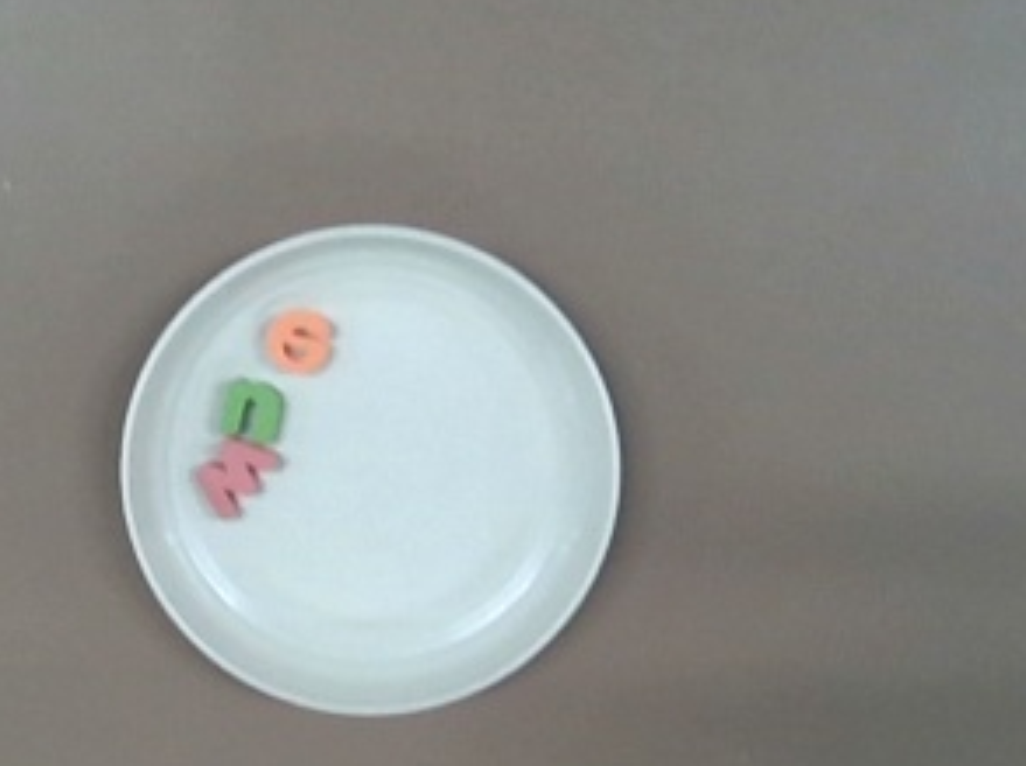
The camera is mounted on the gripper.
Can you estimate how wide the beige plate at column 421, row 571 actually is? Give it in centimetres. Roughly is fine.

Approx. 20cm.

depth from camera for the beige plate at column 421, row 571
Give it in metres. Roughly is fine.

Approx. 0.57m.

